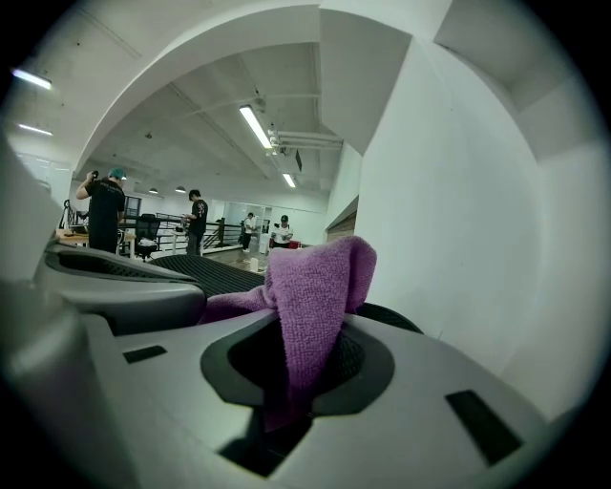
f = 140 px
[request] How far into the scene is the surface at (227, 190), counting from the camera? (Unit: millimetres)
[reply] About 4283 mm.
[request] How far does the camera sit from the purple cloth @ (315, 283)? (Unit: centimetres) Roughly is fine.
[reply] About 8 cm from the camera.
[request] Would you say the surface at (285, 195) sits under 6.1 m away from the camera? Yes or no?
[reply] yes
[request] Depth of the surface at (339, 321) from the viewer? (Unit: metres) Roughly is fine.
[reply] It's about 0.07 m away.
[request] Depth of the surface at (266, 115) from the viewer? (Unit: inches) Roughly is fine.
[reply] Its depth is about 82 in.
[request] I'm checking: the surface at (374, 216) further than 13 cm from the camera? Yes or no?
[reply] yes
